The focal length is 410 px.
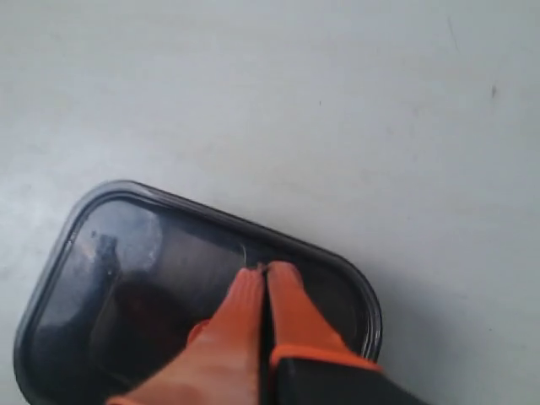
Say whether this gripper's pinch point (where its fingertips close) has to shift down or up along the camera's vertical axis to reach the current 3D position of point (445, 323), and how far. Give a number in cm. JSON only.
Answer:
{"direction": "down", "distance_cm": 6.6}

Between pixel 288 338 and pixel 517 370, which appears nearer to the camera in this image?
pixel 288 338

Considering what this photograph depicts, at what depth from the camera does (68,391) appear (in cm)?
28.2

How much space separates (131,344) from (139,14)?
12.37 inches

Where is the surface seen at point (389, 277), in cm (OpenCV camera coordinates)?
(9.0, 6.8, 30.9)

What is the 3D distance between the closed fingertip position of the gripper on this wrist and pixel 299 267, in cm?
15.2

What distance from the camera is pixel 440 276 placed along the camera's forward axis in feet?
0.995

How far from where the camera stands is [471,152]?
32.0 centimetres

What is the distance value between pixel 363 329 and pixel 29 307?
239mm

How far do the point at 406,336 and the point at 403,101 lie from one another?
18.2 centimetres

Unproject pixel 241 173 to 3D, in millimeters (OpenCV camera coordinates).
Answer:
(-23, -10, 356)

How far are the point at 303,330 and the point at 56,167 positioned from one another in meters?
0.381

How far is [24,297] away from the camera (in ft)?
1.213

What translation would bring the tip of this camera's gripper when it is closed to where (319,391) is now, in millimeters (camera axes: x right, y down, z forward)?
(8, -1, -58)

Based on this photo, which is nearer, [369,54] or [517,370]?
[517,370]

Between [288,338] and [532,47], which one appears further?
[532,47]

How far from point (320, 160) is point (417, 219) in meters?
0.088

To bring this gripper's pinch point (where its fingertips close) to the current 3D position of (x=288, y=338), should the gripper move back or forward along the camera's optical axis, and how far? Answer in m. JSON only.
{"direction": "back", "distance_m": 0.041}

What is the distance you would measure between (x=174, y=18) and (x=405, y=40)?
22.1 centimetres

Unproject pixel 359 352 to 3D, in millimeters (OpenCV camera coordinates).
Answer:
(53, 98, 244)

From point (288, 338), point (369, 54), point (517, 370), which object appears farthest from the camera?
point (369, 54)

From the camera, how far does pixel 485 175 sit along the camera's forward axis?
31.4 cm

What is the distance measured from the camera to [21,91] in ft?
1.412

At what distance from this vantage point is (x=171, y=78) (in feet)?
1.298

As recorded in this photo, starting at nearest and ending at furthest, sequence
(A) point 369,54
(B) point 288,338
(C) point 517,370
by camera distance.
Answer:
(B) point 288,338, (C) point 517,370, (A) point 369,54

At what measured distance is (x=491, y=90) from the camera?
32.8cm

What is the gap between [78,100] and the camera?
16.24 inches
